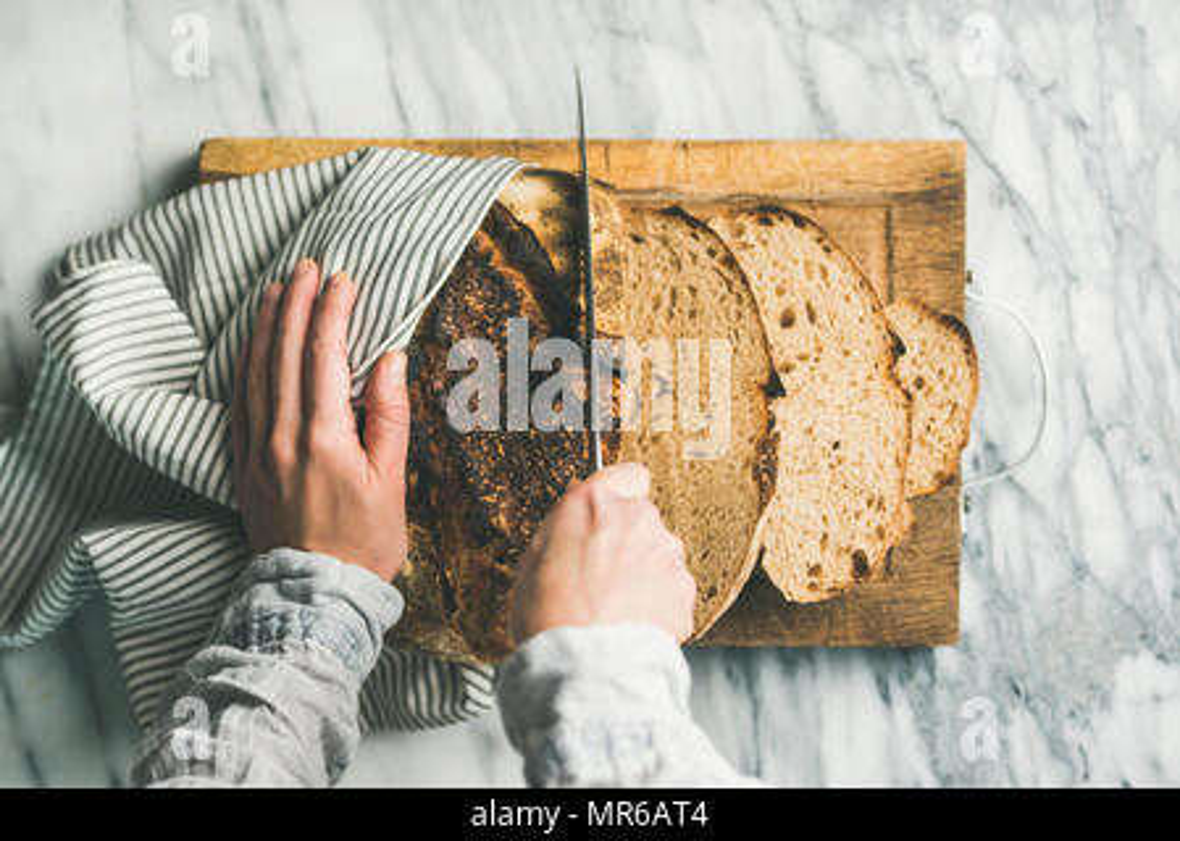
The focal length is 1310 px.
Prompt: Give me the difference in range between the spot at pixel (374, 114) and the knife at (590, 274), the first being farther. Answer in centimetres.
Response: 15.3 centimetres

Prompt: Give me the difference in range between the spot at pixel (810, 353) and the spot at pixel (232, 671), the first being farther. Answer in centimetres.
Response: 11.8 centimetres

Prompt: camera to the wooden cutting board at (884, 243) distance pls
Answer in centimetres.
Response: 79.7 centimetres

Prompt: What distance separates the spot at pixel (957, 395) from the camera? Answer in centimetres.
Response: 78.7 centimetres

